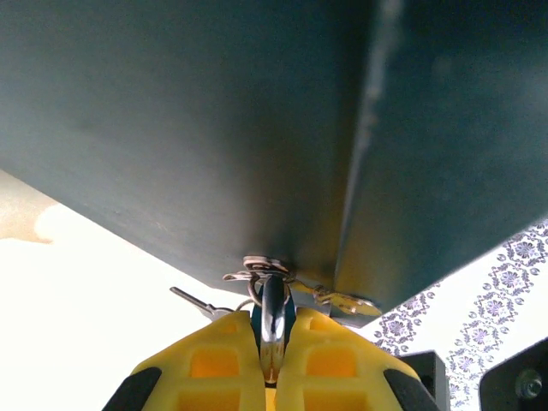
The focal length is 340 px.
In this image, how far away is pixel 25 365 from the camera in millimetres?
126

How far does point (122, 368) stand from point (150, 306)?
39 mm

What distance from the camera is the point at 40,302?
121 mm

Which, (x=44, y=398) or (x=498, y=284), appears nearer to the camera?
(x=44, y=398)

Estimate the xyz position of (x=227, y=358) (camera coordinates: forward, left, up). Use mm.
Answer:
(71, 9, -32)

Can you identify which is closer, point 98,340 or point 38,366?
point 38,366

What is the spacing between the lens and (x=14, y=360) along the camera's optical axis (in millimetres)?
121

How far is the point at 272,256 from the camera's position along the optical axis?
3.10 inches

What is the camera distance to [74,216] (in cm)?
11.8

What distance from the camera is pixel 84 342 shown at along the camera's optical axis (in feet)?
0.50

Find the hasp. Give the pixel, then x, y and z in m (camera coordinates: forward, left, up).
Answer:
(265,266), at (0.084, 0.001, -0.014)

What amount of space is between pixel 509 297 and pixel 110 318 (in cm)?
69.7

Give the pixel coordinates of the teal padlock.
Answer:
(257, 321)

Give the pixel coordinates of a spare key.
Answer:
(193, 300)

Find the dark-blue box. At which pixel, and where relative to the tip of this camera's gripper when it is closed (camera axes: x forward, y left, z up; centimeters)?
(214, 129), offset (-5.1, 0.8, 4.4)

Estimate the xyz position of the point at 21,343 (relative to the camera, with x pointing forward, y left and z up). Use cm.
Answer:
(12.1, 8.9, -4.9)

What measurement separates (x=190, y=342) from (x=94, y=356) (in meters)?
0.12

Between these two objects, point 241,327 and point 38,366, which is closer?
point 241,327

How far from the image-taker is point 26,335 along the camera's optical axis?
12.1cm

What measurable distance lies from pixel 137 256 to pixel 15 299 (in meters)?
0.05

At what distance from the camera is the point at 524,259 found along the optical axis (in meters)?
0.61
